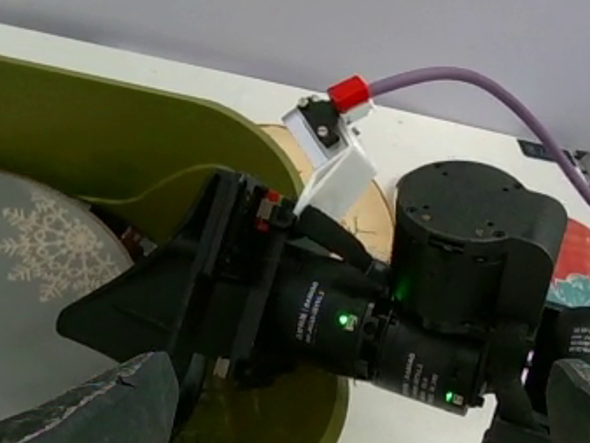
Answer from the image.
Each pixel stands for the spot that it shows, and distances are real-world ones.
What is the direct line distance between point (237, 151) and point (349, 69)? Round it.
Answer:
Roughly 37 centimetres.
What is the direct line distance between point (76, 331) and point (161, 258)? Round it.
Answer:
Roughly 6 centimetres.
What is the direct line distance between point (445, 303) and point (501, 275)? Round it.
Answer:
Roughly 3 centimetres.
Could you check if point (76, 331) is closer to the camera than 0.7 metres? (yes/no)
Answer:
Yes
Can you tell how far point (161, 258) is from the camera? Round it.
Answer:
That's 33 centimetres.
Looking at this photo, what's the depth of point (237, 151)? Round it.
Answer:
Approximately 49 centimetres.
